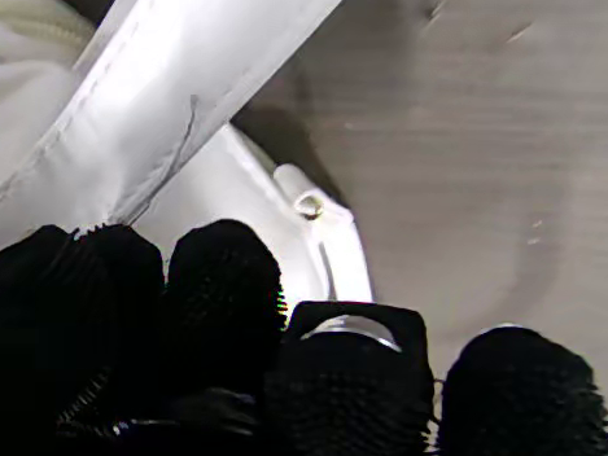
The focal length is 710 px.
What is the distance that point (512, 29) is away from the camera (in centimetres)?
14.6

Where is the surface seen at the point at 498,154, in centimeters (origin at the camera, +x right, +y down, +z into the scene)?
(4.1, -1.6, 17.2)

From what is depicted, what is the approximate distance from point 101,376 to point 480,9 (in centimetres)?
9.7

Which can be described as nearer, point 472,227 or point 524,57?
point 524,57

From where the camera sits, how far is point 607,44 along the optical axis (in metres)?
0.146

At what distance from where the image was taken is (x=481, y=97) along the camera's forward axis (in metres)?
0.161

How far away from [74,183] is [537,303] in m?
0.134

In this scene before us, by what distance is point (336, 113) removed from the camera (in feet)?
0.563

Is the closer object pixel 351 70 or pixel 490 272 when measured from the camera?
pixel 351 70

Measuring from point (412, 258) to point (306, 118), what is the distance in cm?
5.7

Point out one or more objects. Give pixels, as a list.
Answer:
- flat stitched strap (226,8)

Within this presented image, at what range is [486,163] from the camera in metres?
0.175

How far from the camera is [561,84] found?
0.506 ft

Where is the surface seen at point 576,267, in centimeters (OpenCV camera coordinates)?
(6.6, 1.1, 19.7)

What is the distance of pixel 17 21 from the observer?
0.155 meters

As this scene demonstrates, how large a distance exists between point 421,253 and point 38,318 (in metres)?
0.133

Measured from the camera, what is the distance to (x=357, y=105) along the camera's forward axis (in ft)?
0.552

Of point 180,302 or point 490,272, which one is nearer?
point 180,302
